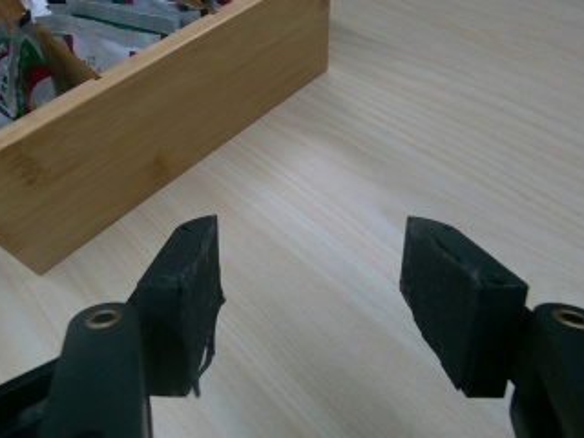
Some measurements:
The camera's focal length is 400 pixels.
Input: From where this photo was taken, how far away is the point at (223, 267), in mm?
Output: 203 mm.
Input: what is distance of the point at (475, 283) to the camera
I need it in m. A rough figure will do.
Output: 0.07 m.
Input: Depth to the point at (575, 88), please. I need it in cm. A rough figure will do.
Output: 27 cm.
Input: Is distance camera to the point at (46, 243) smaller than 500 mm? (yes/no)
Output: Yes.
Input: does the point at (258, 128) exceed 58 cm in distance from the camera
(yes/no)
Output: No.
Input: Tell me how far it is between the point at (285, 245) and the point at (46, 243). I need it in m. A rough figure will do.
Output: 0.12 m.
